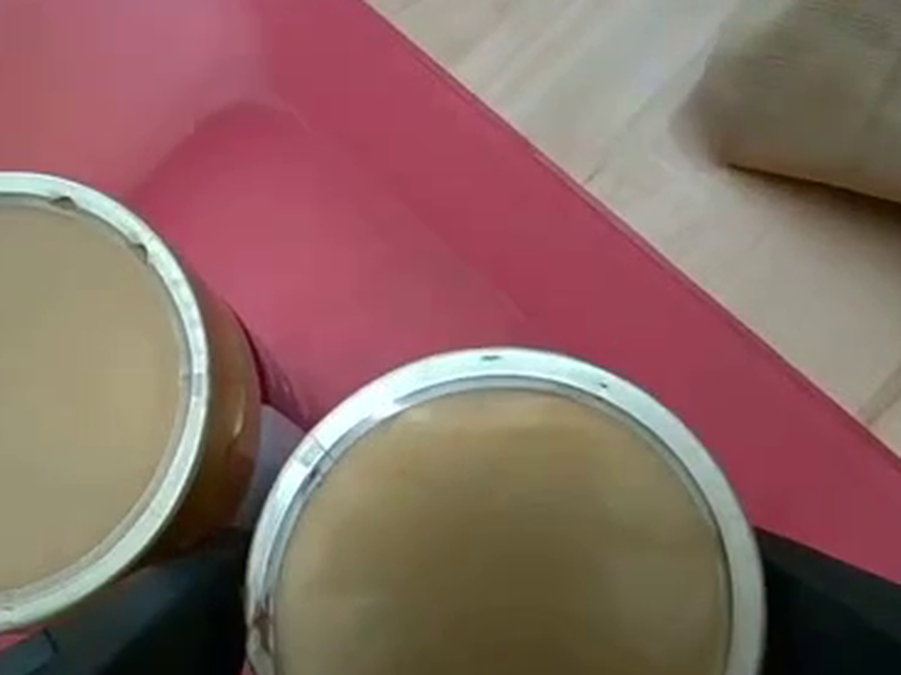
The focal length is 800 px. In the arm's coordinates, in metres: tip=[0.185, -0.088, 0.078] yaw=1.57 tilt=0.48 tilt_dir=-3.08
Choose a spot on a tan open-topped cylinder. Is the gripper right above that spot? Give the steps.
Tan open-topped cylinder: at (506, 568)
Going straight down, the gripper lands at: (470, 563)
Gap right in the picture ≈ 0.003 m
Gap up in the picture ≈ 0.000 m
Picture right, in the arm's axes = (cos(yaw), sin(yaw)) = (cos(1.57), sin(1.57)) = (0.001, 1.000)
Picture up, in the arm's axes = (-sin(yaw), cos(yaw)) = (-1.000, 0.001)
Move = gap right × picture right + gap up × picture up = 0.003 × (0.001, 1.000) + 0.000 × (-1.000, 0.001) = (0.000, 0.003) m
Target = tip + move = (0.185, -0.088) + (0.000, 0.003) = (0.185, -0.085) m
Length of the move = √(0.000² + 0.003²) = 0.003 m
Lined up (within 0.02 m)? 0.003 < 0.02, so yes
